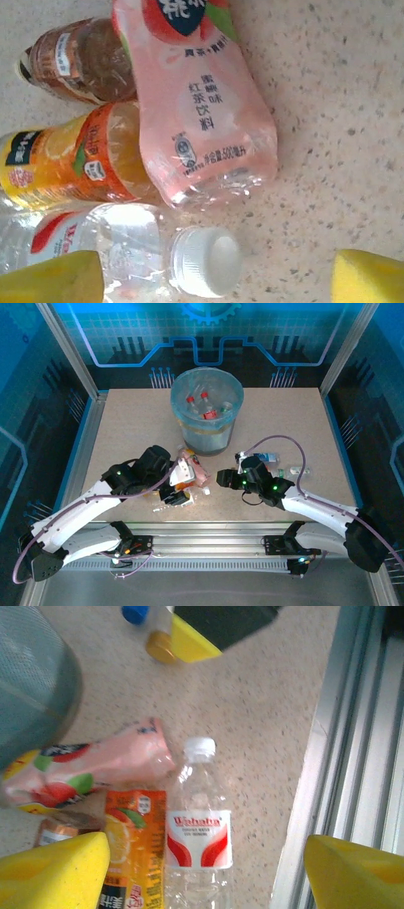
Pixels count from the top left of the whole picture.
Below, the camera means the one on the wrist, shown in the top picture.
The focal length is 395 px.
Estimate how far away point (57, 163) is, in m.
0.24
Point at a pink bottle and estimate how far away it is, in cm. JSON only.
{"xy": [188, 81], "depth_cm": 18.8}
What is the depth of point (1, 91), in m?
0.44
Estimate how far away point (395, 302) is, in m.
0.07
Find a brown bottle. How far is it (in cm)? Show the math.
Pixel: (77, 61)
Opposite edges: (65, 25), (80, 101)
Apparent span = √((80 − 65)² + (101 − 25)²) = 77 px
Actual span ≈ 5.1 cm
Depth = focal length × actual span ÷ apparent span = 395 × 5.1 ÷ 77 = 26.2 cm
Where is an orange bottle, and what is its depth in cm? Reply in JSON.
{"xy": [59, 163], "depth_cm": 23.5}
